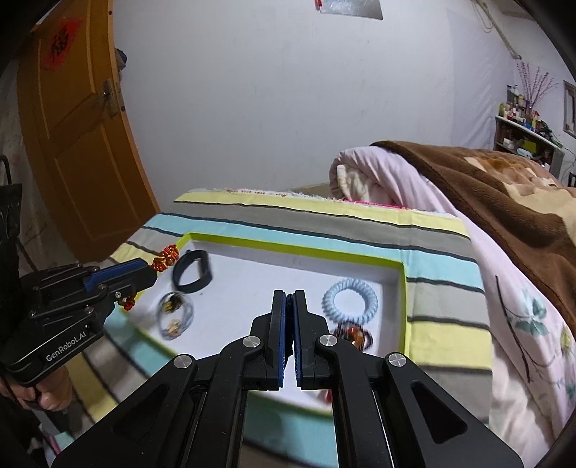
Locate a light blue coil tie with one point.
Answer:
[349,301]

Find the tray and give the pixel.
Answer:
[288,248]

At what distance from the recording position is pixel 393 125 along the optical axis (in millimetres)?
1140

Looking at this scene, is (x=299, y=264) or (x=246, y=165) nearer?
(x=299, y=264)

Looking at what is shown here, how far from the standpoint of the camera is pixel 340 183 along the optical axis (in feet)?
1.983

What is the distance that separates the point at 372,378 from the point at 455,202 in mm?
495

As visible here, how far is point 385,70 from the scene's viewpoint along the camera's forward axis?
914 mm

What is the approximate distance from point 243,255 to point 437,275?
0.779 ft

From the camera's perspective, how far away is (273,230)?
322 millimetres

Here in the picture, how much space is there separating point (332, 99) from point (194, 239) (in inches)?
45.00

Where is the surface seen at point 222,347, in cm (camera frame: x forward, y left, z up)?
(18.8, 6.1, -10.0)

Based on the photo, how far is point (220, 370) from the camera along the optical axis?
2.41 inches

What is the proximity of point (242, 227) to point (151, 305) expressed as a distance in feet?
0.587

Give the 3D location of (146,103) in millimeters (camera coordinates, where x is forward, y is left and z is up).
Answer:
(876, 788, 780)

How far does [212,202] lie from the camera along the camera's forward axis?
0.420 metres

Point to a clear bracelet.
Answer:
(175,315)

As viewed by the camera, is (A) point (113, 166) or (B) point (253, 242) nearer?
(B) point (253, 242)

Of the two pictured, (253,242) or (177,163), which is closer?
(253,242)

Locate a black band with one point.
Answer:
(191, 272)

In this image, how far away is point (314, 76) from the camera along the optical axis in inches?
36.87

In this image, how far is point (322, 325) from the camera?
0.093 m
